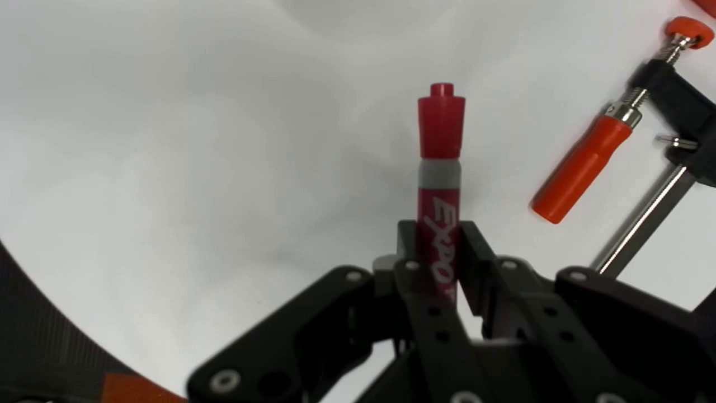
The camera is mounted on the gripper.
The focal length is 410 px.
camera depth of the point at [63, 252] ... 0.277 m
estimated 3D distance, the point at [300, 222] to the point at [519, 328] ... 0.207 m
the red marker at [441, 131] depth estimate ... 0.152 m
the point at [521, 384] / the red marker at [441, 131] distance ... 0.094 m
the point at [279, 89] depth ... 0.259 m
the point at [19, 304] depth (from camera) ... 1.140 m
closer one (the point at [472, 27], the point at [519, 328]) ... the point at [519, 328]
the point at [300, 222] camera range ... 0.290 m
